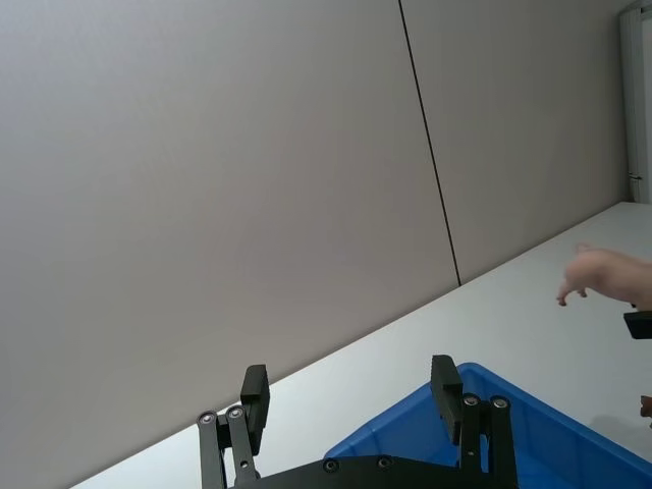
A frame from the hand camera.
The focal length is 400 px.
distance camera to pixel (552, 272):
25 inches
proximity winner pixel (109, 218) vs pixel (389, 83):
Pixel (109, 218)
true distance pixel (551, 468) to pixel (109, 218):
20 inches
pixel (192, 373) z distance from camera:
21 inches
